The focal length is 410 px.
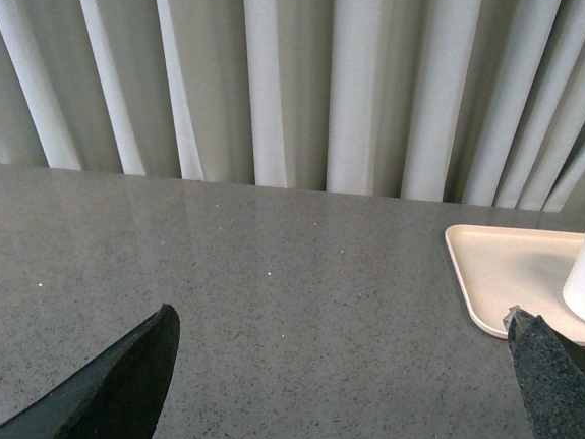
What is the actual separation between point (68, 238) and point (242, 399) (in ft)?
1.235

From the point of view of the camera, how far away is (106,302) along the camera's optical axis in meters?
0.456

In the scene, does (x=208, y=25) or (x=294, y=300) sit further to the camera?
(x=208, y=25)

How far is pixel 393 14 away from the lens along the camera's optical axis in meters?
0.558

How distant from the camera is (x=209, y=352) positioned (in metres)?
0.390

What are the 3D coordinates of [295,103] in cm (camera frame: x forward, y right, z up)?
(64.7, 0.5, 18.2)

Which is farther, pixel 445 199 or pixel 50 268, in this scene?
pixel 445 199

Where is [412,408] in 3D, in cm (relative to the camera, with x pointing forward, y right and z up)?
(33.7, 10.3, -16.2)

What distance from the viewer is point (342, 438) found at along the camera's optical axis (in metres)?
0.314

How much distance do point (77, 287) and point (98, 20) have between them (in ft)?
1.276

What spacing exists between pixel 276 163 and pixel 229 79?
152 mm

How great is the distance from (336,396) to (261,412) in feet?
0.215

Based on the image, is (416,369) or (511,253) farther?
(511,253)

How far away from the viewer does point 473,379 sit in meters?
0.363

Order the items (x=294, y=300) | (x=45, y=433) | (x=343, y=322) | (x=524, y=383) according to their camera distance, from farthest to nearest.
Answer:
(x=294, y=300)
(x=343, y=322)
(x=524, y=383)
(x=45, y=433)

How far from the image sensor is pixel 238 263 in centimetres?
52.2

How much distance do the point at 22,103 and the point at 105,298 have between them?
0.503 meters

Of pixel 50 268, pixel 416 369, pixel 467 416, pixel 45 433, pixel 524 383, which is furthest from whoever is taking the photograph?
pixel 50 268

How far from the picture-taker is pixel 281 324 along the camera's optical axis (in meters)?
0.425

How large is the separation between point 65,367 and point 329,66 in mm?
523

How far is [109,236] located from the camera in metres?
0.576

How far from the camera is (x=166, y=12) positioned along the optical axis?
568mm

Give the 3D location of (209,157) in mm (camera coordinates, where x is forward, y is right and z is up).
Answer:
(716, -145, 107)
